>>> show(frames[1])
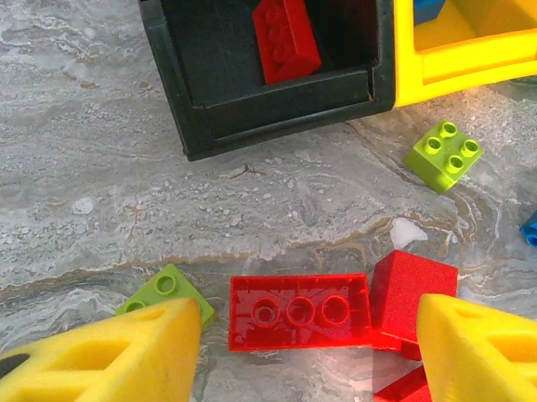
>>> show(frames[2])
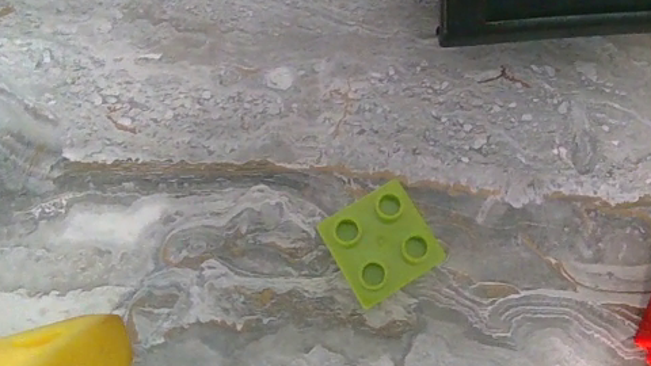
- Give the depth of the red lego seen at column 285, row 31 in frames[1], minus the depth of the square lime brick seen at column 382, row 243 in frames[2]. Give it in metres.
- 0.049 meters
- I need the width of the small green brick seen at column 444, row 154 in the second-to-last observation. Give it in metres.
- 0.036 meters
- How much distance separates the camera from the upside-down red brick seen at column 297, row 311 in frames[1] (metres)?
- 0.169 meters
